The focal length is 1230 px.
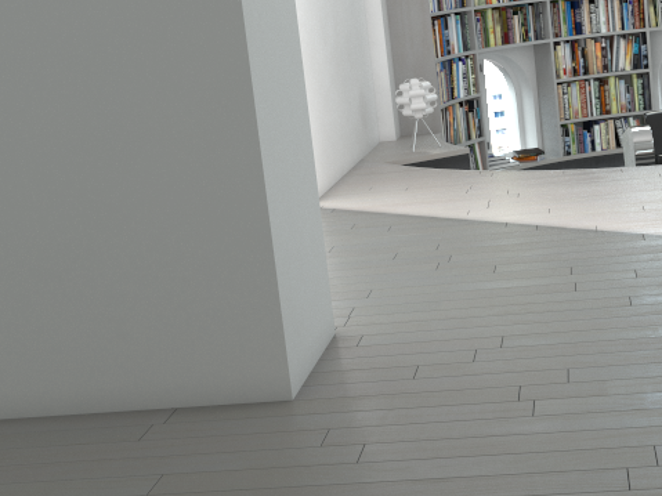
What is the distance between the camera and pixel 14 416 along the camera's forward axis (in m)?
3.99

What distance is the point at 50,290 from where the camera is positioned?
12.7ft

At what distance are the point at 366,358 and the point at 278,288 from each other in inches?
21.2

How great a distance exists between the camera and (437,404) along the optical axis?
359cm

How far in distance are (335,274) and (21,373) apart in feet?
5.80

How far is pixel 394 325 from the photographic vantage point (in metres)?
4.47

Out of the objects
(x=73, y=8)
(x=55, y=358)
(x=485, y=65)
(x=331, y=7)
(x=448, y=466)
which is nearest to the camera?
(x=448, y=466)

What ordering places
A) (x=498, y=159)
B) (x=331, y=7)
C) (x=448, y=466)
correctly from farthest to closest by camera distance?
(x=498, y=159), (x=331, y=7), (x=448, y=466)

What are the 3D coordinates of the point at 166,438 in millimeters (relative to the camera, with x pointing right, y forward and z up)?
(-468, 3613, -546)

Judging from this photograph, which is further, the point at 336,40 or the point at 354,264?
the point at 336,40

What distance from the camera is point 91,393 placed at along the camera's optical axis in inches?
154

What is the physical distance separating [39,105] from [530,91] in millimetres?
8335

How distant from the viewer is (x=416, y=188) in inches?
290

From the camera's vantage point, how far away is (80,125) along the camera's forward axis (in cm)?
373

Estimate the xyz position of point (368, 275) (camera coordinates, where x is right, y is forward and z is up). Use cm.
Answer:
(16, 529, -12)

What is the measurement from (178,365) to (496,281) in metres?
1.58

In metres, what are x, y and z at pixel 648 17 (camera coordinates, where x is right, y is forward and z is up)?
(3.03, 11.40, 2.20)

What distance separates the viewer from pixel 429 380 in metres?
3.81

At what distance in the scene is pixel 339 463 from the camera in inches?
128

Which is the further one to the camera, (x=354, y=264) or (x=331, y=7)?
(x=331, y=7)

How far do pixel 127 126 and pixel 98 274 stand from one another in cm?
47

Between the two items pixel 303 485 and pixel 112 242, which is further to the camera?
pixel 112 242

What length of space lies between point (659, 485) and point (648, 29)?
8.96 metres
